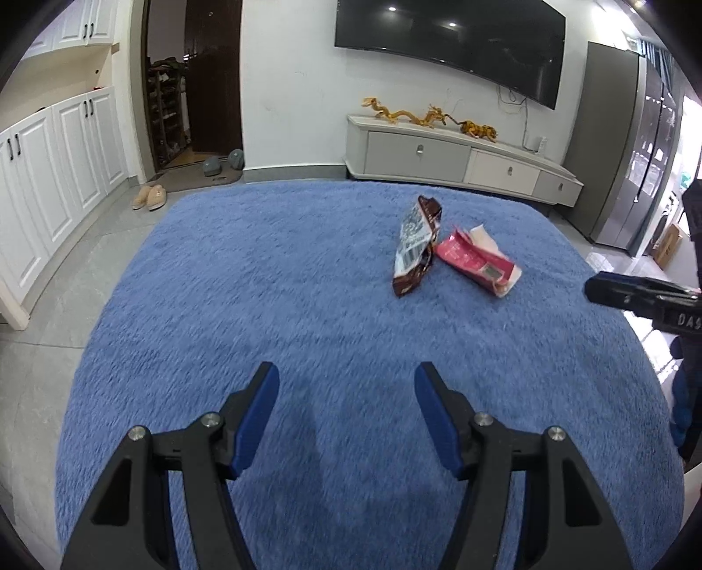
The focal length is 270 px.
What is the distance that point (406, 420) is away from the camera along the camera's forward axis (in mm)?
138

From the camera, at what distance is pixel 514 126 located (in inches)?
52.29

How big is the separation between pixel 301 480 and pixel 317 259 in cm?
17.3

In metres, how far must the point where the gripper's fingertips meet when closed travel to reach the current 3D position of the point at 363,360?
0.037

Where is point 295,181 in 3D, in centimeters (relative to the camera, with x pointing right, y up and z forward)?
(-7.2, 15.9, 34.6)

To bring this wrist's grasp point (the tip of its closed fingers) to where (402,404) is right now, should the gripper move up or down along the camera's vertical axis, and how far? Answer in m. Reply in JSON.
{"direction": "down", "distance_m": 0.029}

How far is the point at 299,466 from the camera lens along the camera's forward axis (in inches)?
4.60

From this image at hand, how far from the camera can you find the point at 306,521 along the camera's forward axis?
0.314 feet

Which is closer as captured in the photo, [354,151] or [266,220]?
[266,220]

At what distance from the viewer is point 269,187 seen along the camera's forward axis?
1.082 ft

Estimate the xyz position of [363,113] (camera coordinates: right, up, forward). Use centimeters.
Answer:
(9.7, 102.6, 126.0)

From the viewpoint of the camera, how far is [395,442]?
0.424 ft

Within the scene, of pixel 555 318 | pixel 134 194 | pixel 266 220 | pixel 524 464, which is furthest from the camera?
pixel 134 194

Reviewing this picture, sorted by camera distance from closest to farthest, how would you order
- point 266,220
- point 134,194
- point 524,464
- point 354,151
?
point 524,464 → point 266,220 → point 354,151 → point 134,194

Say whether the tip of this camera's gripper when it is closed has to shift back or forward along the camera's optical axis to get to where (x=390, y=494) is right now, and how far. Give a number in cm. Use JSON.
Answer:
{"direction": "back", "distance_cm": 2.2}

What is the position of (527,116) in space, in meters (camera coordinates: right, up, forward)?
(1.281, 1.274, 1.262)

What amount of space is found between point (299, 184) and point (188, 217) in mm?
153

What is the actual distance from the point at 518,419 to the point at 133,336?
0.283 meters

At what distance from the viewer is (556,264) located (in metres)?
0.263

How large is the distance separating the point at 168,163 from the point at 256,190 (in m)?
2.502

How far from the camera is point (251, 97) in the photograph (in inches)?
43.39

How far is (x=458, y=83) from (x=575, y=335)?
5.478 ft

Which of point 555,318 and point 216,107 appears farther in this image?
point 216,107

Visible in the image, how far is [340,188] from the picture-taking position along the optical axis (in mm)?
336

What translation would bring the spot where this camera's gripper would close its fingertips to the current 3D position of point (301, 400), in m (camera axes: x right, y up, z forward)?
(-0.026, -0.025, 0.013)

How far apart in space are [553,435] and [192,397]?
0.179m

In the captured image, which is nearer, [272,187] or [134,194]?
[272,187]
